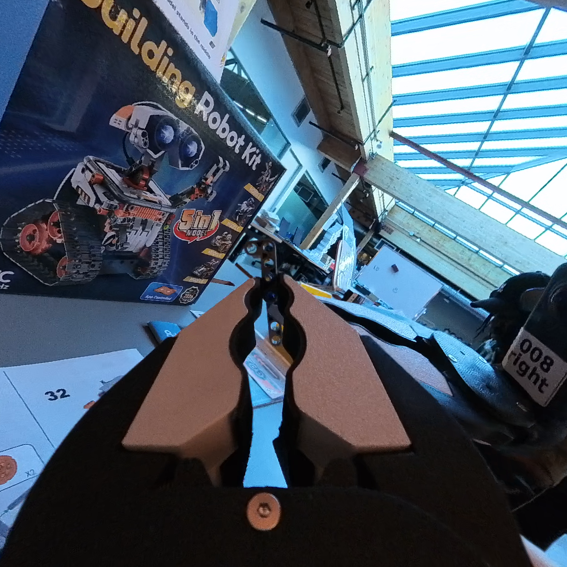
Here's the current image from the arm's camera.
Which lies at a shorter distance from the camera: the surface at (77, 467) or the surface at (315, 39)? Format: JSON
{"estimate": "surface at (77, 467)"}
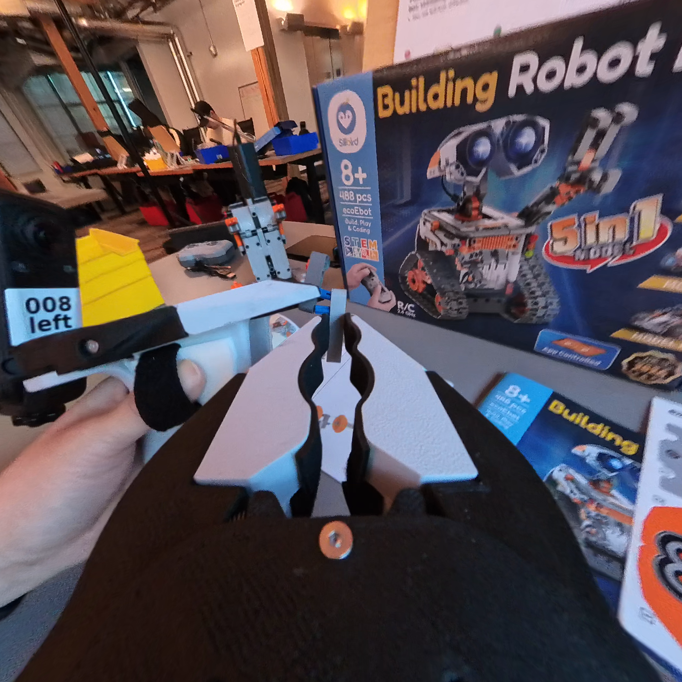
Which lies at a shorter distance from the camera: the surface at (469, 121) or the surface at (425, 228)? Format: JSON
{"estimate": "surface at (469, 121)"}
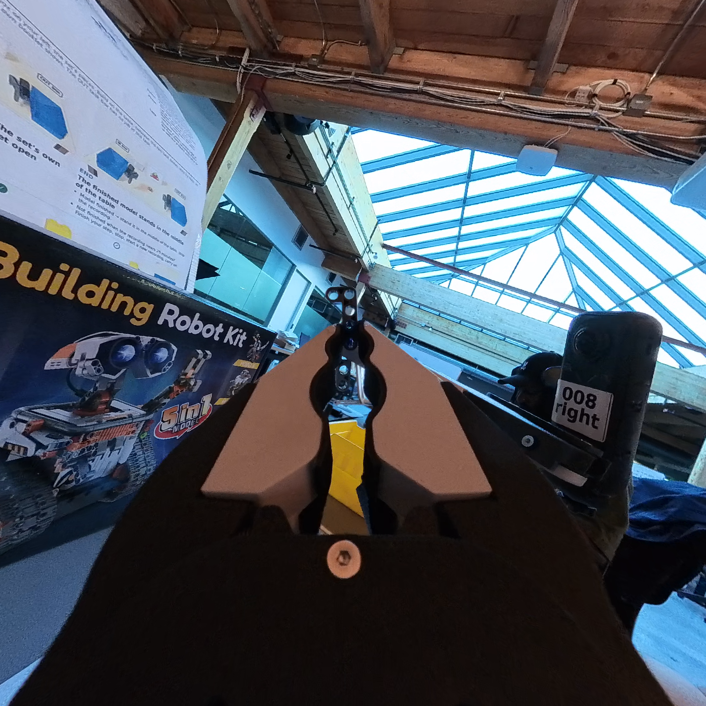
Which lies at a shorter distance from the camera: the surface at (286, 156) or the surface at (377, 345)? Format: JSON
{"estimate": "surface at (377, 345)"}
